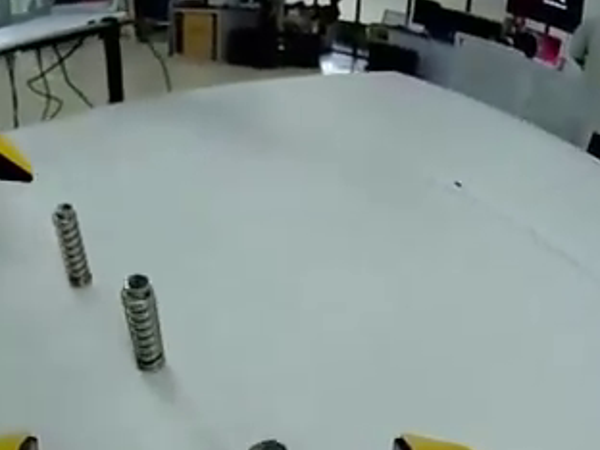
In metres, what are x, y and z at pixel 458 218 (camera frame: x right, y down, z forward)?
(0.163, -0.010, 0.395)

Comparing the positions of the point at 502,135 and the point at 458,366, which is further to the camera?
the point at 502,135

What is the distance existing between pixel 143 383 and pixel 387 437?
0.422 feet

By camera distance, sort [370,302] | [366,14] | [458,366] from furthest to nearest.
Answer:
[366,14]
[370,302]
[458,366]

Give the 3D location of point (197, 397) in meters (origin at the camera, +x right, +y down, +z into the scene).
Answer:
(-0.049, 0.086, 0.186)

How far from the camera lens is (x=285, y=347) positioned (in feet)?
0.735

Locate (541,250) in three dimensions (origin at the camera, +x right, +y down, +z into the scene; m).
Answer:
(0.252, 0.018, 0.366)

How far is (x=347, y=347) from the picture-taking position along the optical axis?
0.229m

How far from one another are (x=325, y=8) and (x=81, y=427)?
5738 millimetres

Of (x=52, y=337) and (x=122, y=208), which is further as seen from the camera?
(x=122, y=208)

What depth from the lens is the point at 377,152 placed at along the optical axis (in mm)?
517

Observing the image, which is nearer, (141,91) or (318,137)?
(318,137)

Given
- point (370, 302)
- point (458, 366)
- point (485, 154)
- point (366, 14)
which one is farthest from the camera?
point (366, 14)

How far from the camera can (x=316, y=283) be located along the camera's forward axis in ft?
0.906

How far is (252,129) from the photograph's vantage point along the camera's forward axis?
53.7 cm

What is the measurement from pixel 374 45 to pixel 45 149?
13.913ft

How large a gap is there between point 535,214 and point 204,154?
1.326 feet

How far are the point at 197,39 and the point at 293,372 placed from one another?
16.556 feet

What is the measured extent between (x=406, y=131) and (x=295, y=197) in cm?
31.8

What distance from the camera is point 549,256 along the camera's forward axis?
36.0 cm

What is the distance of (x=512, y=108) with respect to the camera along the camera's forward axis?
3.243ft

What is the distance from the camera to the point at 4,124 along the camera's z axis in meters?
2.173

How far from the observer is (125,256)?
0.905 feet
